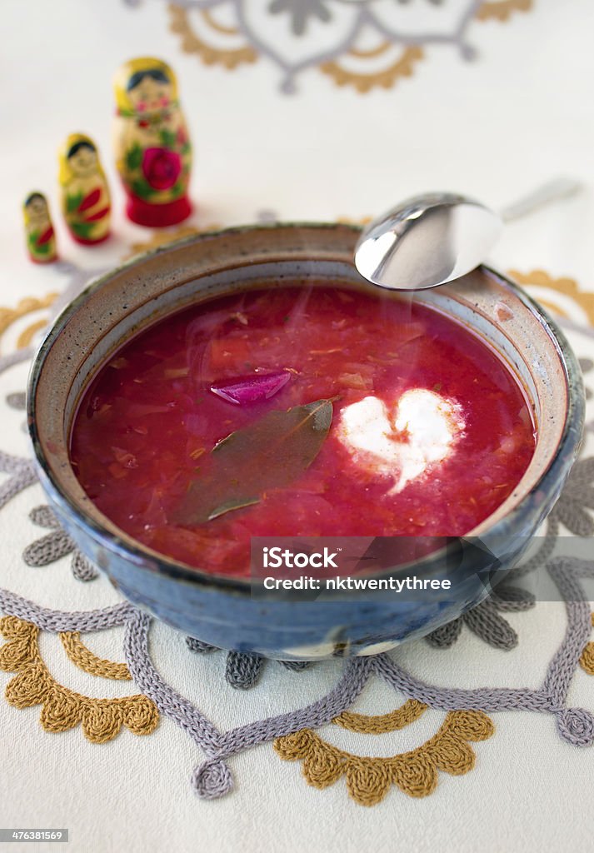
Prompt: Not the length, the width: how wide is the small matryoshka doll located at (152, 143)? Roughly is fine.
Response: roughly 31 millimetres

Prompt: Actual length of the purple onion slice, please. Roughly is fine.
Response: roughly 23 millimetres

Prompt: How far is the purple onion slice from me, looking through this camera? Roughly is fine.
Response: roughly 439 millimetres

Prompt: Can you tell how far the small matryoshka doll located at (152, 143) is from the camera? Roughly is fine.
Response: roughly 585 millimetres

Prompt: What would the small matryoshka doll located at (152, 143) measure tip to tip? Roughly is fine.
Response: roughly 71 millimetres

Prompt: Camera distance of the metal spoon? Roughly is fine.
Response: roughly 492 millimetres

